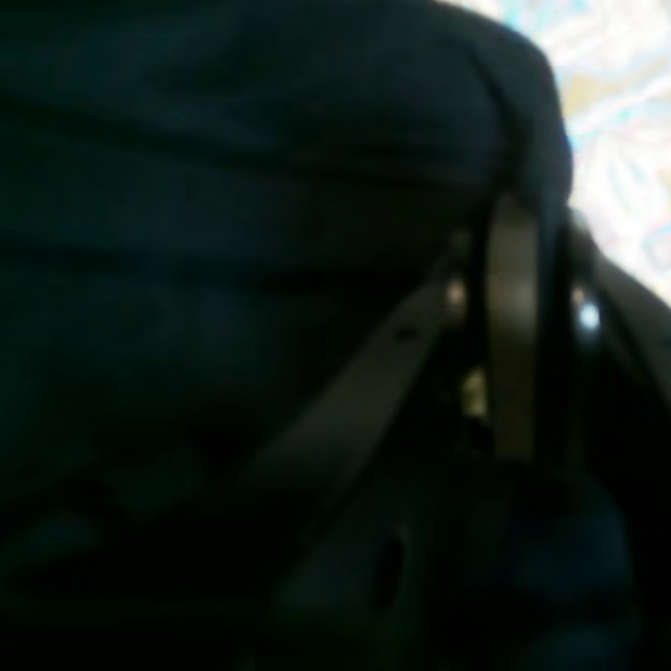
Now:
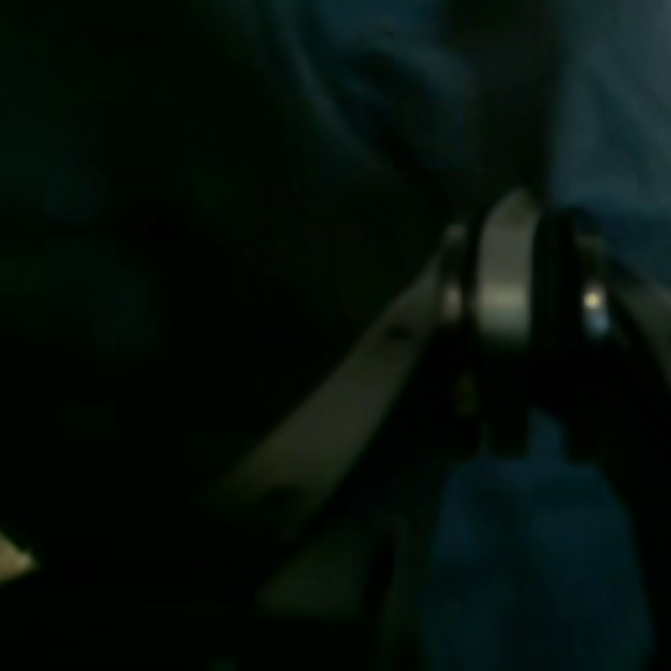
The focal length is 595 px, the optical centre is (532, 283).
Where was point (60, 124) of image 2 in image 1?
out of view
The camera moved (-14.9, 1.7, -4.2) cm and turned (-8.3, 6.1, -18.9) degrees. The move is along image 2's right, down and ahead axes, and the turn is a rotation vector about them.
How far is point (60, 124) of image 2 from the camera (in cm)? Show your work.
Match in image 1: out of view, so can't triangulate
Depth ~ 15.5 cm
